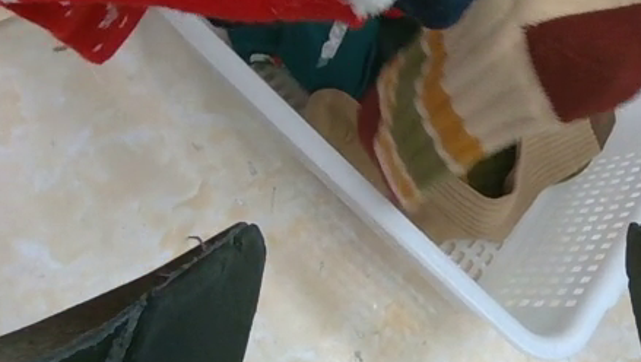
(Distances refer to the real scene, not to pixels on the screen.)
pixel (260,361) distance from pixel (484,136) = 9 inches
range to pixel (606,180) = 18 inches
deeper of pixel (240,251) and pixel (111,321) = Pixel (240,251)
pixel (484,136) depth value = 9 inches
